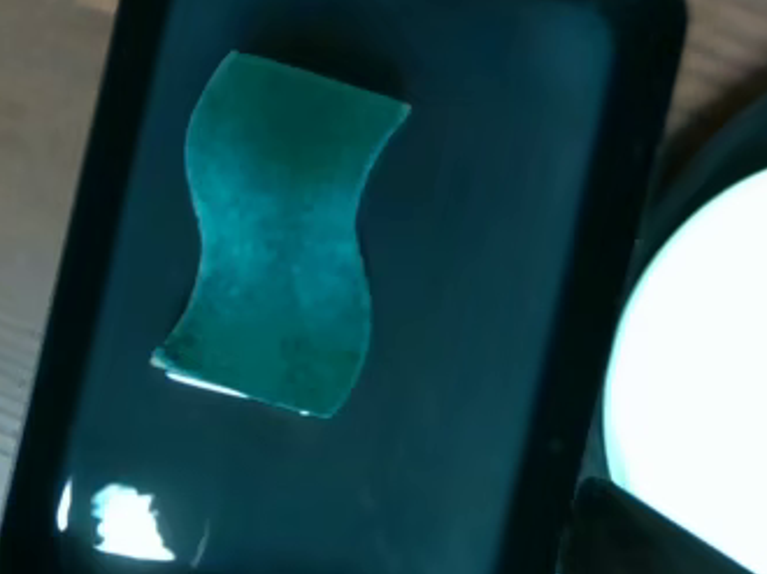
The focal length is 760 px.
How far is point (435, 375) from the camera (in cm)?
28.8
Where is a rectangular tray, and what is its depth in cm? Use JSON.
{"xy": [361, 526], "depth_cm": 28.8}
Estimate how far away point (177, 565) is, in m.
0.288
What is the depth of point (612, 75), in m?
0.285
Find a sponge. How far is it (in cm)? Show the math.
Pixel: (289, 131)
Edges: (250, 398), (306, 72)
Span in pixels = sqrt((306 - 250)^2 + (398 - 72)^2) = 331 px
Physical span: about 11.3 cm
Depth = focal length * physical span / span in pixels = 760 * 11.3 / 331 = 25.9 cm
